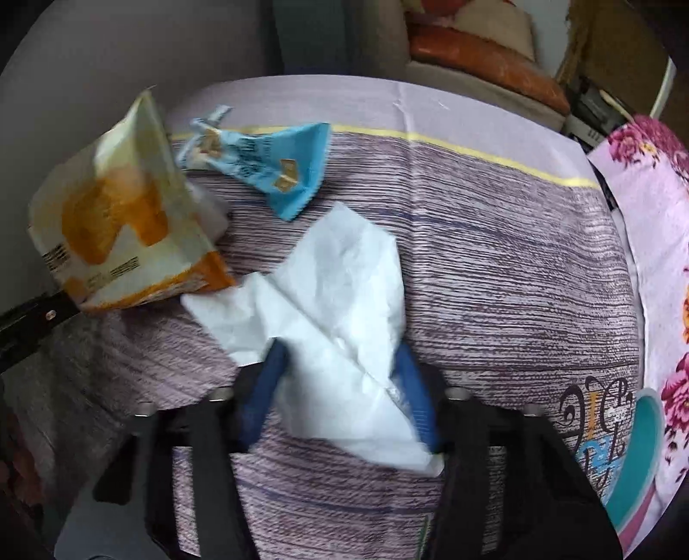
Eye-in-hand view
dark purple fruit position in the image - Not in the image
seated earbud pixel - Not visible
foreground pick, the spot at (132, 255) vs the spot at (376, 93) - The spot at (132, 255)
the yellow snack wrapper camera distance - 0.098 m
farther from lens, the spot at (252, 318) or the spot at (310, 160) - The spot at (310, 160)
